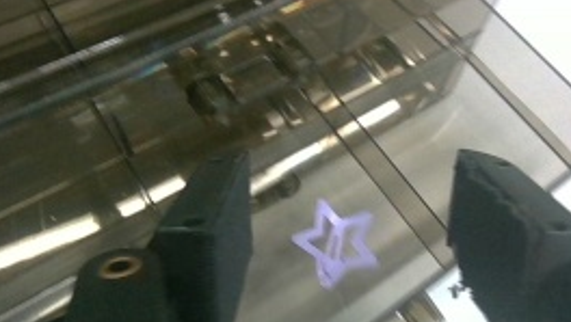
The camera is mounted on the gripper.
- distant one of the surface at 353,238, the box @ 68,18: the box @ 68,18
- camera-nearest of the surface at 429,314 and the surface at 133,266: the surface at 133,266
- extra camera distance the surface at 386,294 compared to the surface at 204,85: 6.4 cm
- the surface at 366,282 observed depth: 18.8 cm
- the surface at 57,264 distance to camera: 17.9 cm
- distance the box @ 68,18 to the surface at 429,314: 22.2 cm
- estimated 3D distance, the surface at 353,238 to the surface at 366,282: 1.9 cm
